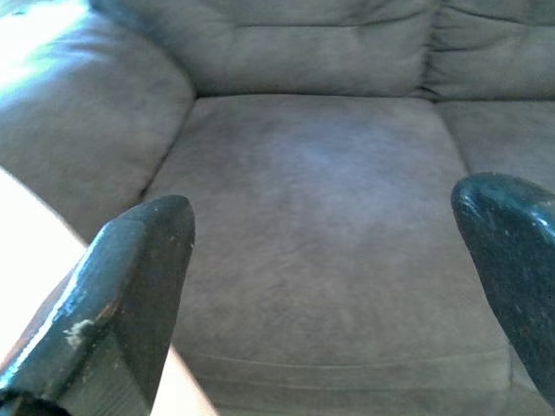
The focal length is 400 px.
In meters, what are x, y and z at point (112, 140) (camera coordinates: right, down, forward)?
(-0.224, -0.092, 0.526)

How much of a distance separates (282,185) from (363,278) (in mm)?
170

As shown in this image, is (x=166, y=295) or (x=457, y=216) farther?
(x=457, y=216)

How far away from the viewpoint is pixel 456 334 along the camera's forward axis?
44.4cm

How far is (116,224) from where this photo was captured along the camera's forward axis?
0.249ft

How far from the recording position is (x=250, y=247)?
481 millimetres

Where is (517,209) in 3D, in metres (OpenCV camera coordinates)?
(0.047, 0.000, 0.078)

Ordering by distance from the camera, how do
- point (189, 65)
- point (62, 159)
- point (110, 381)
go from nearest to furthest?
point (110, 381) → point (62, 159) → point (189, 65)

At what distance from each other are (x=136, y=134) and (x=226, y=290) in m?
0.273

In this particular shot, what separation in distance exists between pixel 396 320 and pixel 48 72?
0.574m

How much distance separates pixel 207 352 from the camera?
450 mm

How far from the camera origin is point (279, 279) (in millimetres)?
460

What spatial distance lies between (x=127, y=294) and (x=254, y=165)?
0.519 m

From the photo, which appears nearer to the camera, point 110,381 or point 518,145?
point 110,381

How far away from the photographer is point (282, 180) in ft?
1.804

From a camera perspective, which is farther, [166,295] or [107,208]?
[107,208]

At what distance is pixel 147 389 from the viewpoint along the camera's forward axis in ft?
0.226

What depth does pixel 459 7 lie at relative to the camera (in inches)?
27.30

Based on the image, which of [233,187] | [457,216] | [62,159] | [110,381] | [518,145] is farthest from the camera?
[518,145]

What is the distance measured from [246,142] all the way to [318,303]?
0.951 feet

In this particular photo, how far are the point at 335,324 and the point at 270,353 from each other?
0.081 meters

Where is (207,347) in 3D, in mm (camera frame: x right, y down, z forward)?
(-81, 160, 449)

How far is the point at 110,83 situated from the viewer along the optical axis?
58.8cm
